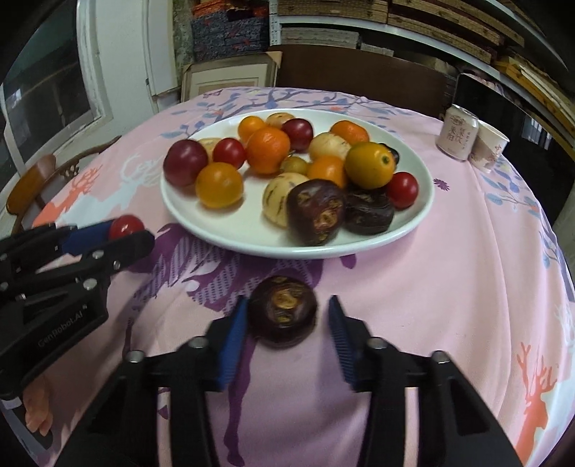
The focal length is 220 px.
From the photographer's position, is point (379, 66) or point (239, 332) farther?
point (379, 66)

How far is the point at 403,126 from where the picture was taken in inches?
13.30

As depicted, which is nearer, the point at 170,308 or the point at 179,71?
the point at 170,308

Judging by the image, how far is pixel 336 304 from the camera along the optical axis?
11.5 cm

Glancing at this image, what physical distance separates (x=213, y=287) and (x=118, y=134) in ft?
4.321

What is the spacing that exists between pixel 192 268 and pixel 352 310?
4.51 inches

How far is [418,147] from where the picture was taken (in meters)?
0.289

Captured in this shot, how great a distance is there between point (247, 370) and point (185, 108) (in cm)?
53.0

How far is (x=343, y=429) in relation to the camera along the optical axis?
0.282 ft

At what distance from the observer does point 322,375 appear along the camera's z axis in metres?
0.107

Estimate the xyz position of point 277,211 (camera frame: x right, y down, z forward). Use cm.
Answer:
(-0.7, -2.2, 14.5)

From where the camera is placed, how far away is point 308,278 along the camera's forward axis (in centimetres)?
14.4

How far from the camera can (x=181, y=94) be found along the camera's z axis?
104.2cm

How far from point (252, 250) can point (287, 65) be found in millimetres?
1161

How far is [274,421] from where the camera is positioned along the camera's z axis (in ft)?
0.297

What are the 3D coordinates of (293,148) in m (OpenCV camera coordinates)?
(0.005, -0.106, 0.227)

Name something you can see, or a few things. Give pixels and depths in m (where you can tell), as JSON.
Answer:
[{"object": "wooden chair", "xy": [32, 183]}, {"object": "dark purple wrinkled fruit", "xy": [283, 311], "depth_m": 0.109}, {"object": "plate", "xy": [413, 219], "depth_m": 0.127}]

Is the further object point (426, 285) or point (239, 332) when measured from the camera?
point (426, 285)
